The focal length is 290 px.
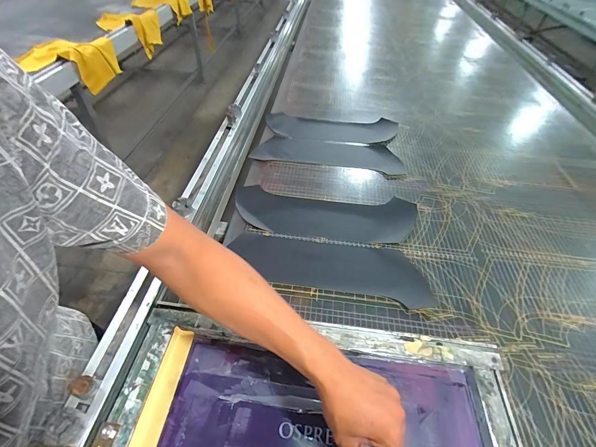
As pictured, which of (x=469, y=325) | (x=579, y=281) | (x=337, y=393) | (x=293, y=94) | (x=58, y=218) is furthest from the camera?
(x=293, y=94)

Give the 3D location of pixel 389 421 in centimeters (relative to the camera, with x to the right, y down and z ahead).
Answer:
(9.5, 20.6, 30.7)

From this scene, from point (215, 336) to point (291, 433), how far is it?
0.184 meters

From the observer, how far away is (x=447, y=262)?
2.025ft

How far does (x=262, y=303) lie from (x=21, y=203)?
220 millimetres

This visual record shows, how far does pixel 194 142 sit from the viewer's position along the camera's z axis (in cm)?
195.4

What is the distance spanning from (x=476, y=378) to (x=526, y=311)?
19.6 centimetres

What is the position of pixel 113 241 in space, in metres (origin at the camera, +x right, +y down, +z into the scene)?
(-0.157, 0.015, 0.251)

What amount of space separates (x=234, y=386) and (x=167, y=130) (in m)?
1.923

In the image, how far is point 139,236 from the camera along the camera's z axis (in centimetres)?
26.5

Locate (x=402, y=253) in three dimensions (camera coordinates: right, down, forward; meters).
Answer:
(0.224, 0.064, 0.629)

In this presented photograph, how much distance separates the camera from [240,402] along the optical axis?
1.419 ft

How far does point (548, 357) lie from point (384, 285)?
11.06 inches

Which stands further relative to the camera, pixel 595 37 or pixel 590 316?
pixel 595 37

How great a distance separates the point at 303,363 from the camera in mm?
319

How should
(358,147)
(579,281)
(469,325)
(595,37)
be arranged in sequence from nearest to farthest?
(469,325), (579,281), (358,147), (595,37)

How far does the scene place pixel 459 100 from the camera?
1.097m

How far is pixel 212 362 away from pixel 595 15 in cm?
281.6

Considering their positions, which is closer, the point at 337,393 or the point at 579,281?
the point at 337,393

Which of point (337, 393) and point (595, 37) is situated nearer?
point (337, 393)

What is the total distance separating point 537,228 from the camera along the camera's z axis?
686mm

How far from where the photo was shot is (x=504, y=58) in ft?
4.888

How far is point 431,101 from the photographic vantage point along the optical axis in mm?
1031
